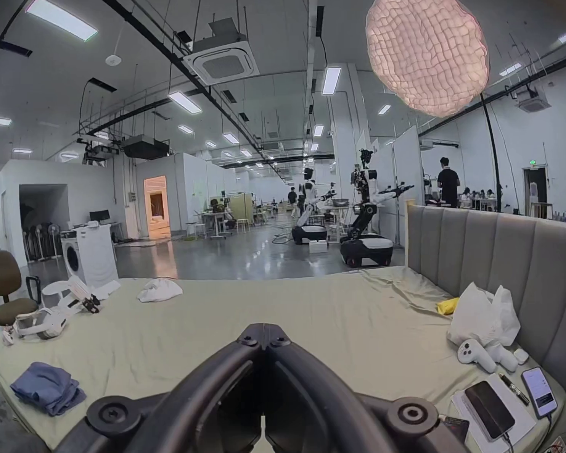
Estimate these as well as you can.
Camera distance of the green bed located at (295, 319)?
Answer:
It's about 737mm away.
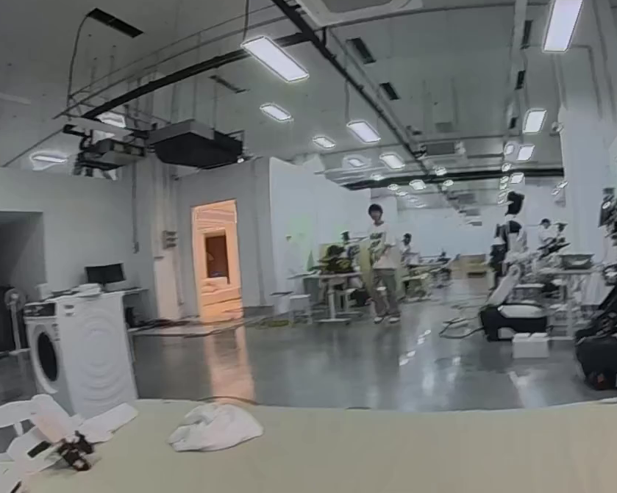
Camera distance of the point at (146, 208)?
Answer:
It's about 8052mm away.
